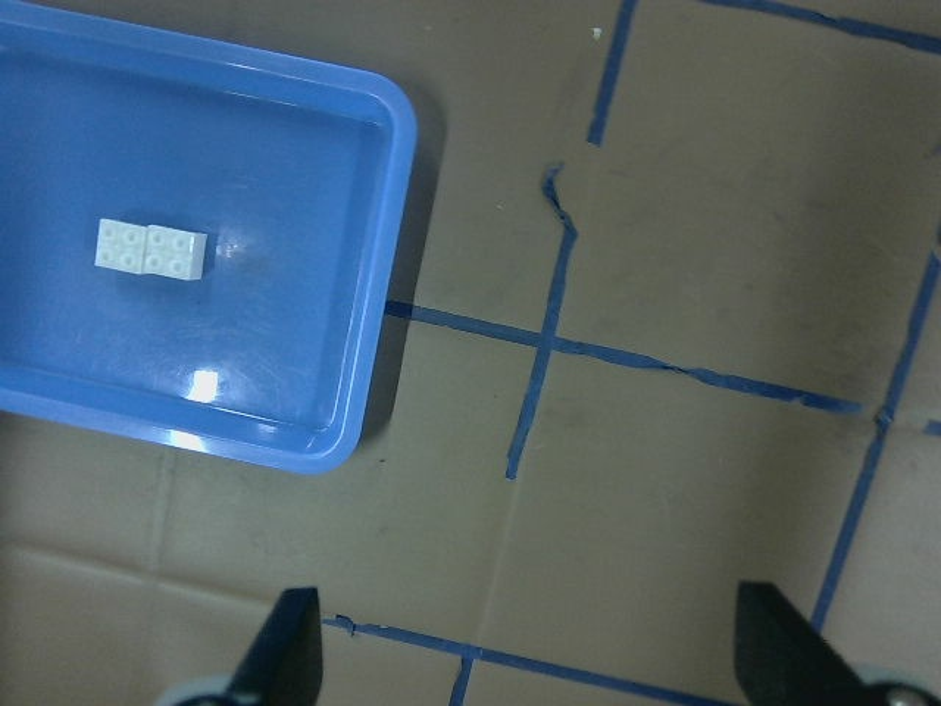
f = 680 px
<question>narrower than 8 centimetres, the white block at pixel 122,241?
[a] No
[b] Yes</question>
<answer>[b] Yes</answer>
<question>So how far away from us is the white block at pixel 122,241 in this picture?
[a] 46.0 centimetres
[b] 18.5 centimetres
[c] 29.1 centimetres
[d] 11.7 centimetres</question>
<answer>[a] 46.0 centimetres</answer>
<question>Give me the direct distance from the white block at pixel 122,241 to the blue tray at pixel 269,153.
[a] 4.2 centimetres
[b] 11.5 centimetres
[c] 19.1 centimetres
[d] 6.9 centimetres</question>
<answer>[b] 11.5 centimetres</answer>
